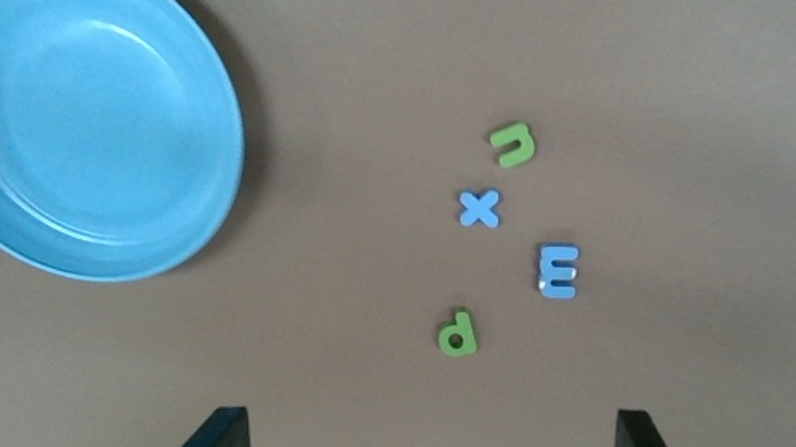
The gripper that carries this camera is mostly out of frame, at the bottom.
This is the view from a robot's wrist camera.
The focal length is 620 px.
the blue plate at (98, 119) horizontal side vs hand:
Left.
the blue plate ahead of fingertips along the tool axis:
0.229 m.
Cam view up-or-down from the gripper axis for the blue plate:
Up.
